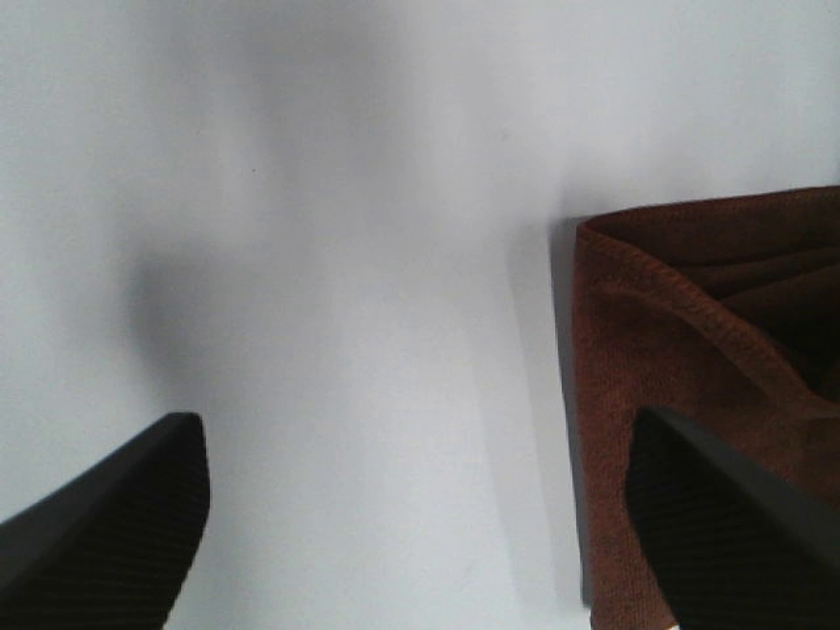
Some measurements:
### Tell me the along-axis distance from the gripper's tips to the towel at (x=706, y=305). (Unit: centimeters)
Estimated 10.0 cm.

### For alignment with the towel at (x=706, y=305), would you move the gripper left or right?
It's right for the towel at (x=706, y=305).

